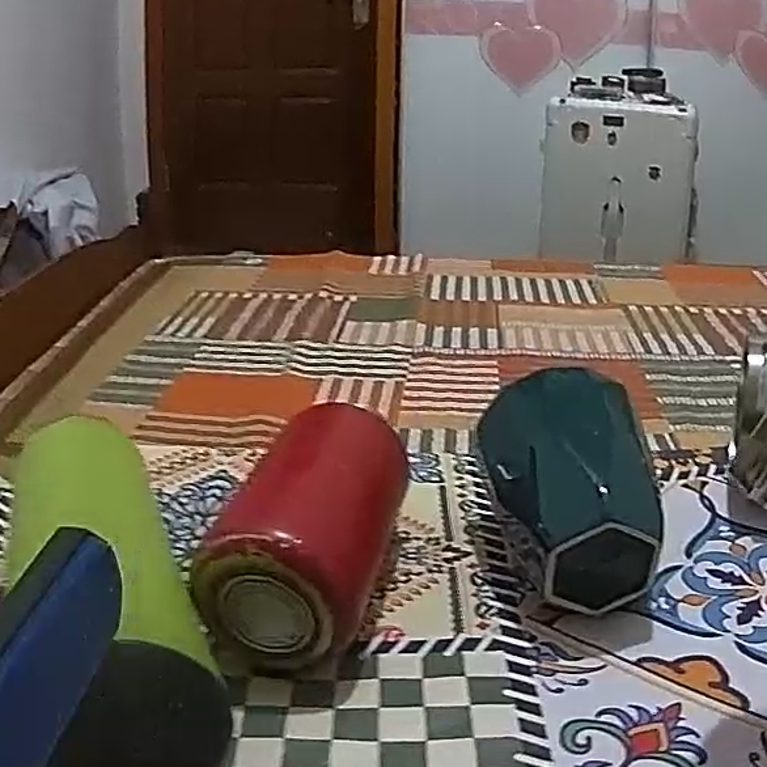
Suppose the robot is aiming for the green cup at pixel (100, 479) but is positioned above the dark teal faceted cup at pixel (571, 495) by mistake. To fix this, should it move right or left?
left
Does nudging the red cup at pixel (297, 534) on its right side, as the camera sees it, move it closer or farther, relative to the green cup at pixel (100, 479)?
closer
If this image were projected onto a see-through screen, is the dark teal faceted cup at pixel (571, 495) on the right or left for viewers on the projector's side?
right
